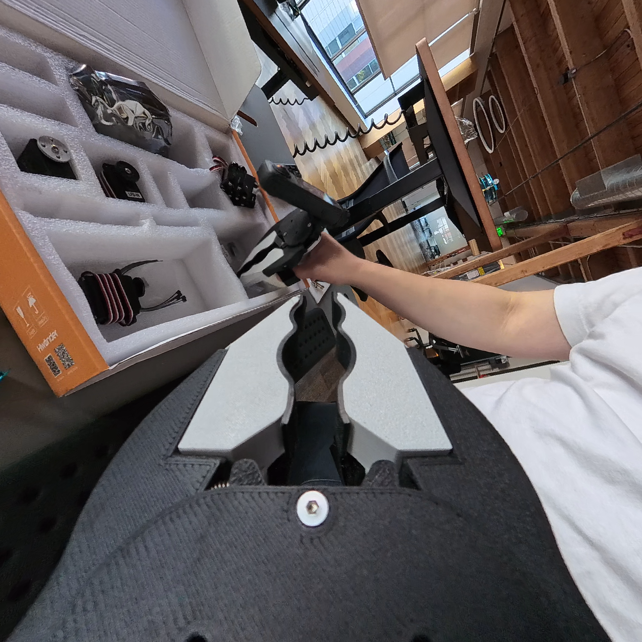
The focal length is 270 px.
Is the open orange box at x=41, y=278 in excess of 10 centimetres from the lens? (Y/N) Y
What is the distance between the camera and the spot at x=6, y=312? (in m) Somewhere near 0.208 metres.
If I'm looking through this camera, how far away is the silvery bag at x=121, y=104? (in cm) Roughly 27.0 centimetres from the viewpoint.
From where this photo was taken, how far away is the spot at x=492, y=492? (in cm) It's about 5.6 centimetres away.
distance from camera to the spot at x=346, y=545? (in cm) 4.5 centimetres from the camera.
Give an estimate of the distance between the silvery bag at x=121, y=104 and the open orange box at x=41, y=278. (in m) Around 0.215 metres, point to point.
